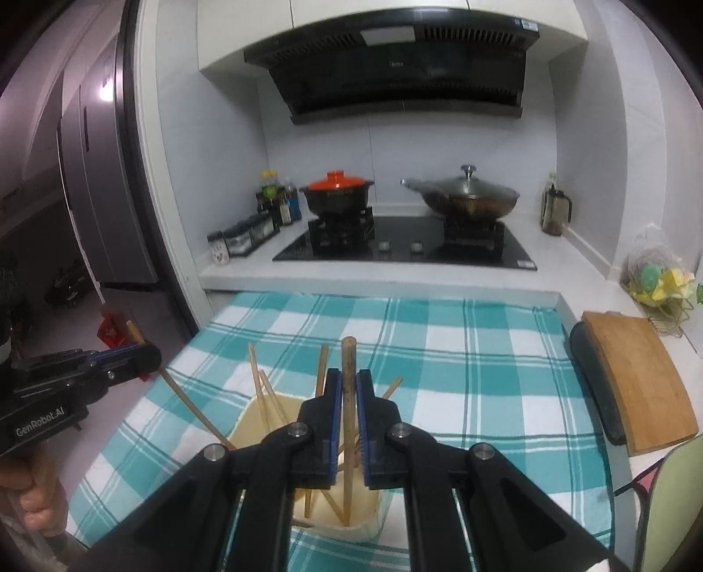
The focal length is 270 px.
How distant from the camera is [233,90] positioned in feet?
2.464

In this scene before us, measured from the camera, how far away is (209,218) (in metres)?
0.800

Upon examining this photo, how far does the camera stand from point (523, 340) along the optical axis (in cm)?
45.3

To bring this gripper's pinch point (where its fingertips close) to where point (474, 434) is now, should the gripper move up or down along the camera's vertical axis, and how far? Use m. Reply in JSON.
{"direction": "down", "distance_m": 0.147}

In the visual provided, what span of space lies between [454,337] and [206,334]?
1.860 ft

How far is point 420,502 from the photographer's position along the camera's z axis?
0.053 meters

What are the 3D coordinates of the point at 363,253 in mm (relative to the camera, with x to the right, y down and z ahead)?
(46, -141, 735)

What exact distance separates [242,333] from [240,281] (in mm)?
207

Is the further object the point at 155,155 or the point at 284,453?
the point at 155,155

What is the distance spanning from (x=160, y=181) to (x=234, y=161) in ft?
1.213

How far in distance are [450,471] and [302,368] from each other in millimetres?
432

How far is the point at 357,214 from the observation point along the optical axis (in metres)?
0.840

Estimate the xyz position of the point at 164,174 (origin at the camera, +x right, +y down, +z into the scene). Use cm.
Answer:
(-52.6, -37.6, 58.0)

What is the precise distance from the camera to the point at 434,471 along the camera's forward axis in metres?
0.064

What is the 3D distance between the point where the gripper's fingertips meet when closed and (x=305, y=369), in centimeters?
36.4

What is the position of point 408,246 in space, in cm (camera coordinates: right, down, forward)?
(17.6, -16.6, 74.2)

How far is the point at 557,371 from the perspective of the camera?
0.372m

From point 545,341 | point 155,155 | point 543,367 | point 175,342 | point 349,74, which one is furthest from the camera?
point 175,342

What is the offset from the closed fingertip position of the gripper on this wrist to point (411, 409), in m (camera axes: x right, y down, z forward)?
(0.095, 0.121, 0.248)

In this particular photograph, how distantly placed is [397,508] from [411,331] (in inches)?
13.42

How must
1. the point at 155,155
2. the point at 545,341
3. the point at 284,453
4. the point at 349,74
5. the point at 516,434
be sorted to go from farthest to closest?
the point at 349,74
the point at 155,155
the point at 545,341
the point at 516,434
the point at 284,453

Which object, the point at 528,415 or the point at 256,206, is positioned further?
the point at 256,206

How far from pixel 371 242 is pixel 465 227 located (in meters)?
0.291

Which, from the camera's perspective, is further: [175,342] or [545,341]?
[175,342]

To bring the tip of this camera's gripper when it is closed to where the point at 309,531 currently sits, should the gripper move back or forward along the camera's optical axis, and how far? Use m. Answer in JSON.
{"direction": "forward", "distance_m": 0.103}

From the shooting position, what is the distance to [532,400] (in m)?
0.339

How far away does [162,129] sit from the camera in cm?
52.4
